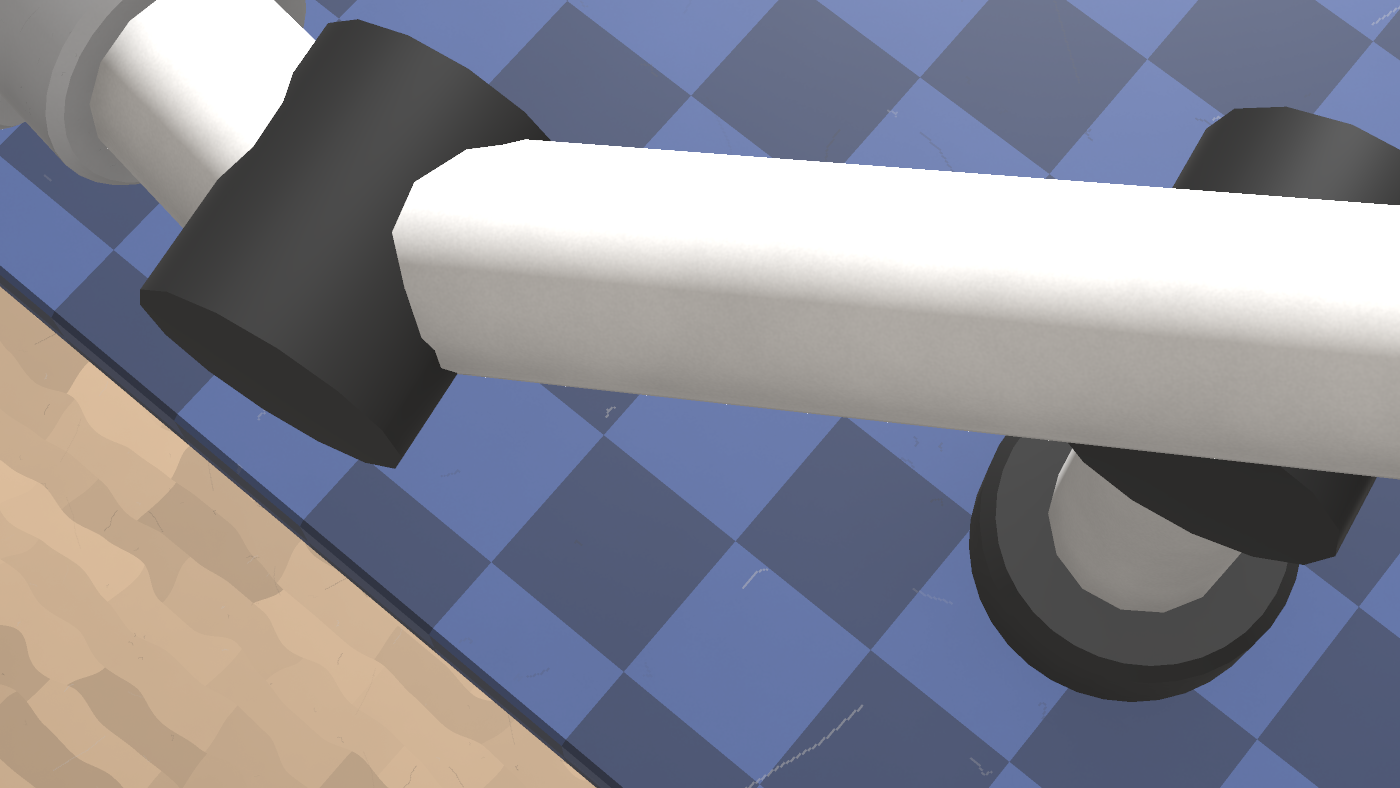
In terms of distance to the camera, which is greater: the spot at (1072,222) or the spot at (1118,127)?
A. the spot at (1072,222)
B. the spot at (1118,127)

B

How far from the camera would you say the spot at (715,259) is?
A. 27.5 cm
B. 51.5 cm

B

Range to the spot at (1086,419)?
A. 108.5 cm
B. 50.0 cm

B

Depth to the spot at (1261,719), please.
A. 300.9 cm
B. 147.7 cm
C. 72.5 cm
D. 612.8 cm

C

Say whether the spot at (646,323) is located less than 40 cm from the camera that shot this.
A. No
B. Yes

A

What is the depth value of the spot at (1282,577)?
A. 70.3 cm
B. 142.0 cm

A

